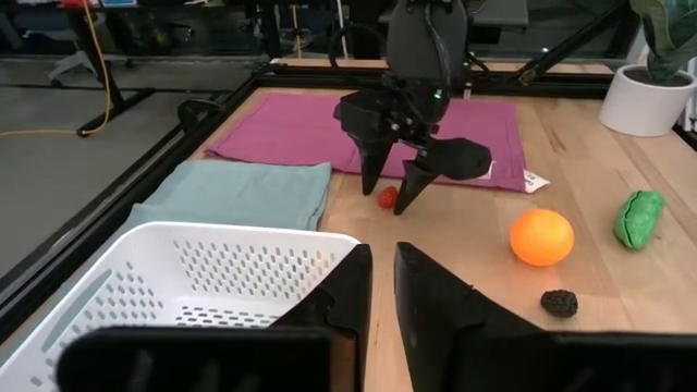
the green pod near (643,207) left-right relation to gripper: Right.
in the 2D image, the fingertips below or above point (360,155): Below.
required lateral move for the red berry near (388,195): Right.
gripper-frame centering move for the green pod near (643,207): 11 inches right and 3 inches down.
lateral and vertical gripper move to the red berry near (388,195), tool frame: 1 inch right and 3 inches down.
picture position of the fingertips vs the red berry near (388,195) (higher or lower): Lower.
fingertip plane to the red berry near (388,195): 12 inches.
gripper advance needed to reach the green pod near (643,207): 9 inches.
